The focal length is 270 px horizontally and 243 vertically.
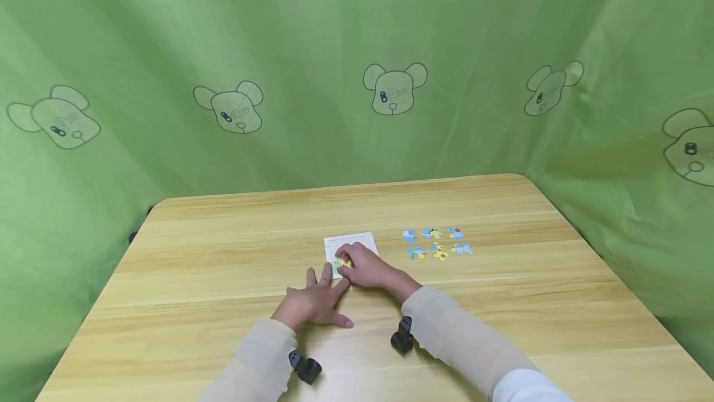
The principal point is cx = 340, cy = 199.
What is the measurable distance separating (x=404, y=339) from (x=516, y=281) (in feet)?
0.908

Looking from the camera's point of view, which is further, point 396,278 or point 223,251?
point 223,251

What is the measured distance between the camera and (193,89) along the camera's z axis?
1.590ft

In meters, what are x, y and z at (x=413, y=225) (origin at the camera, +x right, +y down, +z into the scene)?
(0.170, 0.067, 0.625)

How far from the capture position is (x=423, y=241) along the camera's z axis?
23.26 inches

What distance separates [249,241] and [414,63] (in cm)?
53.0

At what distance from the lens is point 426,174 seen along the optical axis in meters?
0.738

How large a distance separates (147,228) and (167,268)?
0.507 ft

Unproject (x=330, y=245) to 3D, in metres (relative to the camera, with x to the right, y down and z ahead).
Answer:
(-0.021, 0.111, 0.589)

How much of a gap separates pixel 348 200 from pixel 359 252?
0.223m

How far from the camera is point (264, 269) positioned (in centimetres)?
56.1

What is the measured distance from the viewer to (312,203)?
0.693 m

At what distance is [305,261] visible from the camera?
1.891 feet

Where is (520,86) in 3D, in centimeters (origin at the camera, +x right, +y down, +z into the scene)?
(35.8, -24.8, 53.5)

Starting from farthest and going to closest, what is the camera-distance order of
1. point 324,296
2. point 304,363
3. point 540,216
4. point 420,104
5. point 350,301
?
1. point 540,216
2. point 420,104
3. point 350,301
4. point 324,296
5. point 304,363

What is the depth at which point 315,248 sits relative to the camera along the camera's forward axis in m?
0.600

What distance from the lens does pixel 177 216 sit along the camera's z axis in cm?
67.0

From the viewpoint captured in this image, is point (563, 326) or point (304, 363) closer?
point (304, 363)

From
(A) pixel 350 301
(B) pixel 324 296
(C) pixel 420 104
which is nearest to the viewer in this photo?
(B) pixel 324 296

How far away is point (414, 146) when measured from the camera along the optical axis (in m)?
0.650

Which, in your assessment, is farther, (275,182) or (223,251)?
(275,182)

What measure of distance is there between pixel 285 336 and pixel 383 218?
369 mm

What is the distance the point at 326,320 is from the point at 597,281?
521 mm
